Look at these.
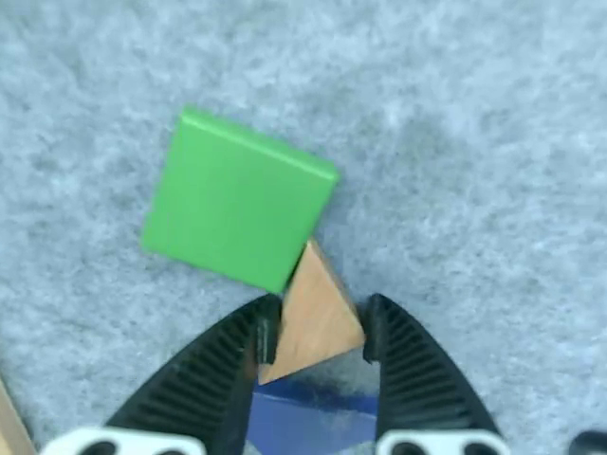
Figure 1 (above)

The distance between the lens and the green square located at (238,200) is 95mm.
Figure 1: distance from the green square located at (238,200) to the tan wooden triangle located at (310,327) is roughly 37mm
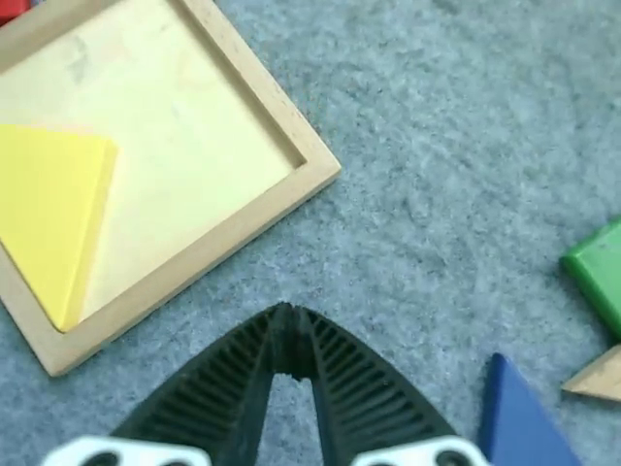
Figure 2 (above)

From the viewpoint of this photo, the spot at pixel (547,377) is 156mm away.
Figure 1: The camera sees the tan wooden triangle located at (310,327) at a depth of 108mm.
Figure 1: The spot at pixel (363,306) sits 120mm from the camera.
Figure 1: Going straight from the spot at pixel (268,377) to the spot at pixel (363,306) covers 32mm.
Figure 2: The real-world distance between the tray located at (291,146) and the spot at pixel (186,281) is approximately 63mm.
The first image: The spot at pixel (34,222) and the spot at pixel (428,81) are 103mm apart.
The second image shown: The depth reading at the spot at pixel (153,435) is 77mm.
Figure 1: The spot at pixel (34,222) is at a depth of 111mm.
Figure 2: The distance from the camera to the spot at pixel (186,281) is 157mm.
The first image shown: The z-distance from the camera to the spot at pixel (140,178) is 104mm.
